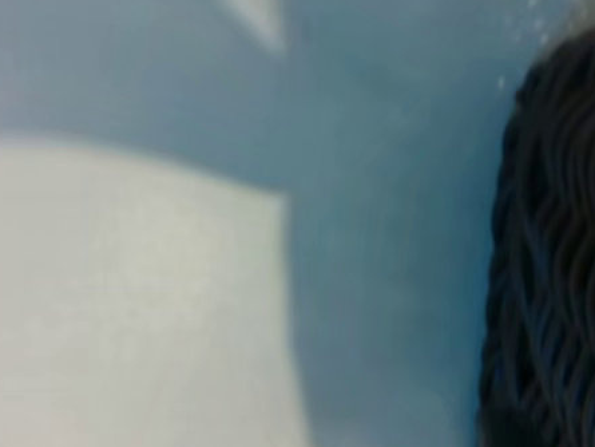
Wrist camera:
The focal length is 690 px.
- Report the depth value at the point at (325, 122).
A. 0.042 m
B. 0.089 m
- B.
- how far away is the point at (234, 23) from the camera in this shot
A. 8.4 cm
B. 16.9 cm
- A.
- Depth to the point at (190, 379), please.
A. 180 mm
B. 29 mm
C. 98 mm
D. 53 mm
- C.
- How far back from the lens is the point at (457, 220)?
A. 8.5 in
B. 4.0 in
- B.
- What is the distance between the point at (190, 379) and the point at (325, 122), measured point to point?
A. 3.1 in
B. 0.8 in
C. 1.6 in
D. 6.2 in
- C.
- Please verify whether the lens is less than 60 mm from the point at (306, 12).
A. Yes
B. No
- B.
